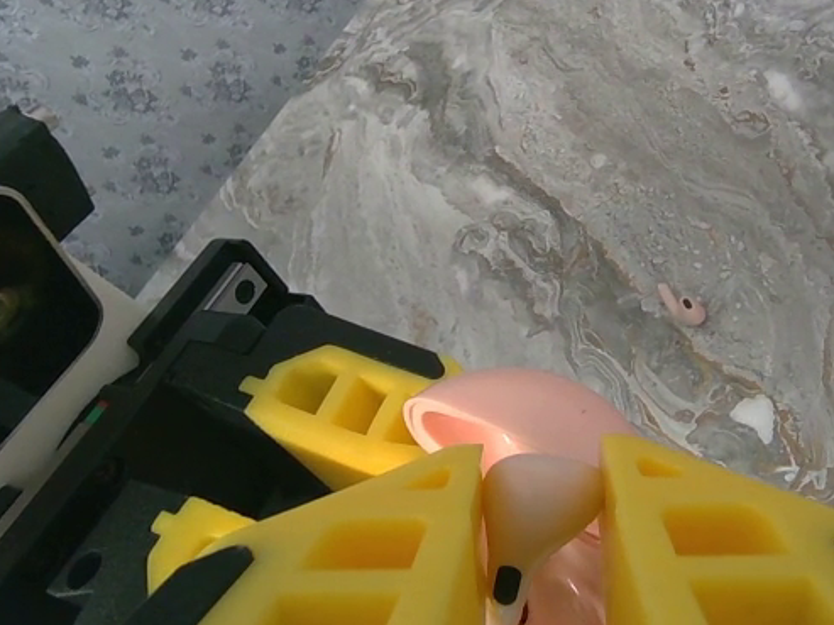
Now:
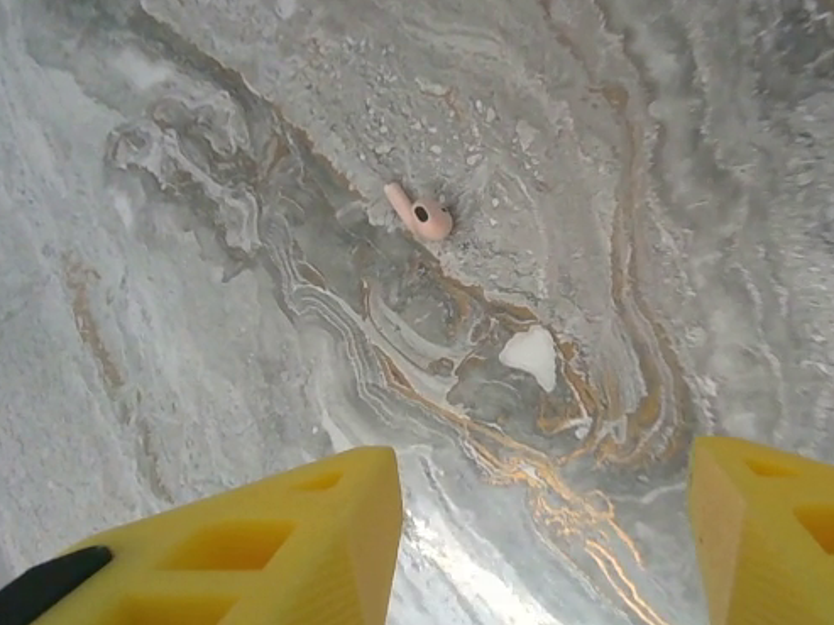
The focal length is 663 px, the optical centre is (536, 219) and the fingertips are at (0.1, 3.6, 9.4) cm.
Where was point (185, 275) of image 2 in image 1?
[499, 329]
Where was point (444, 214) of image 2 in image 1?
[701, 308]
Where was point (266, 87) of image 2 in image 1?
[577, 211]
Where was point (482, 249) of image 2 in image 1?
[725, 337]
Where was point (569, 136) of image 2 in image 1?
[798, 266]
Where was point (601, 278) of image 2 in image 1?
[814, 367]
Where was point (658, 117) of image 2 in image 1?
out of view
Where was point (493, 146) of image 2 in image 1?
[740, 267]
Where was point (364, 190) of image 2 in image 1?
[641, 287]
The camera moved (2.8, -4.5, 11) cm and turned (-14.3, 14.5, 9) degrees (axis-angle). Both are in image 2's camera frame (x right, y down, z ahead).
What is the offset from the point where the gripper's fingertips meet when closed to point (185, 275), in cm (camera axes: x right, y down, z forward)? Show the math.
Match in image 1: (499, 329)
Lens distortion: small
With the camera's turn undone = (499, 329) rotated by (14.3, -14.5, -9) degrees = (331, 182)
Disparity in x = 331 - 185 = 146 px
Pixels from centre = 331 - 536 = -205 px
Depth = (focal length · move right - pixels from centre · move ahead) / disparity = (663 · 2.8 - (-205) · 11) / 146 = (1856.4 - (-2255)) / 146 = 4111.4 / 146 = 28.2 cm
Right of the camera ≈ -15.1 cm
Down from the camera ≈ 2.4 cm
Offset = (right, down, depth) - fingertips = (-15.1, 2.4, 28.2) - (0.1, 3.6, 9.4) = (-15.2, -1.2, 18.8) cm
Between the fingers? no
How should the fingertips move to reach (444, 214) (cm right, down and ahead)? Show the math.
Match in image 1: (701, 308)
Lens distortion: small
With the camera's turn undone = (701, 308) rotated by (14.3, -14.5, -9) degrees = (528, 128)
Disparity in y = 128 - 214 = -86 px
Pixels from centre = 128 - 219 = -91 px
Depth = (focal length · move down - pixels from centre · move ahead) / disparity = (663 · (-4.5) - (-91) · 11) / (-86) = (-2983.5 - (-1001)) / (-86) = -1982.5 / (-86) = 23.1 cm
Right of the camera = (x - centre x) · depth / focal length = (444 - 536) · 23.1 / 663 = -3.2 cm
Down from the camera = (y - centre y) · depth / focal length = (214 - 219) · 23.1 / 663 = -0.2 cm
Offset = (right, down, depth) - fingertips = (-3.2, -0.2, 23.1) - (0.1, 3.6, 9.4) = (-3.3, -3.8, 13.7) cm
Between the fingers? no
